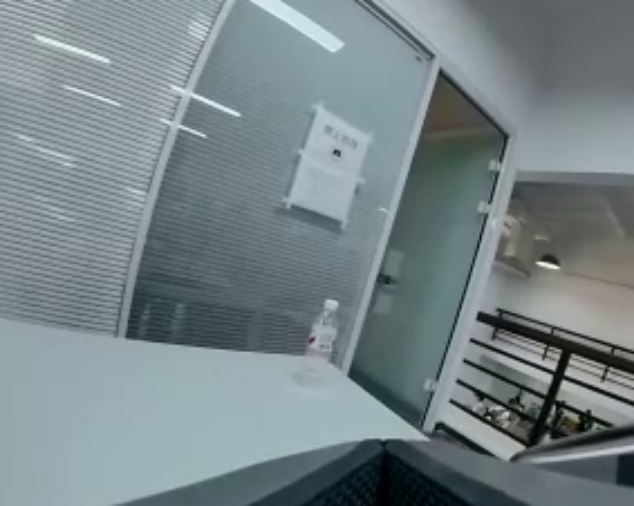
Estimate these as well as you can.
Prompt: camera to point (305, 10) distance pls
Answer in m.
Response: 1.342 metres.

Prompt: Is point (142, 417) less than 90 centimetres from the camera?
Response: Yes.

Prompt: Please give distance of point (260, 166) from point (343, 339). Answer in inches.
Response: 35.8 inches.

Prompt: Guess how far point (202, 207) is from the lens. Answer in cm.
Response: 129.6 centimetres.

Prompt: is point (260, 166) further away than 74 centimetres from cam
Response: Yes.

